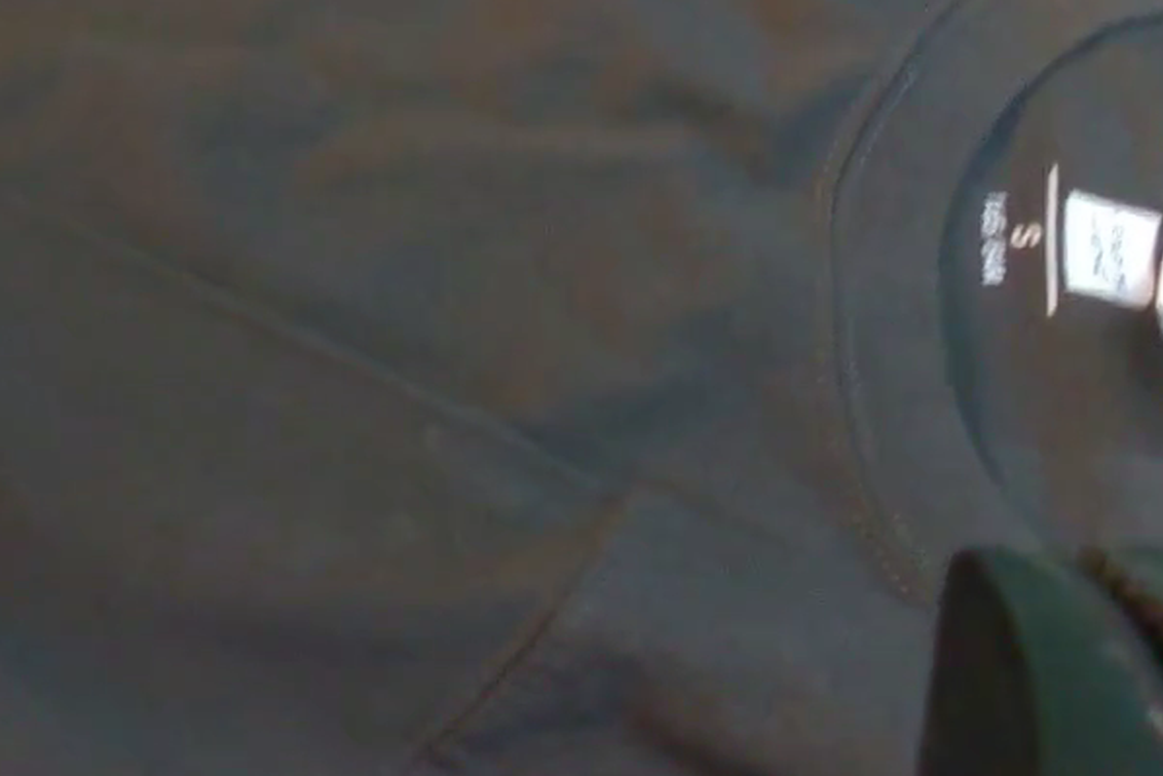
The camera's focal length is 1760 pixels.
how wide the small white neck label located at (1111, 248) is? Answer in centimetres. Probably around 2.0 cm.
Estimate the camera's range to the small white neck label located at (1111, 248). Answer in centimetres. The depth is 35.3 cm.
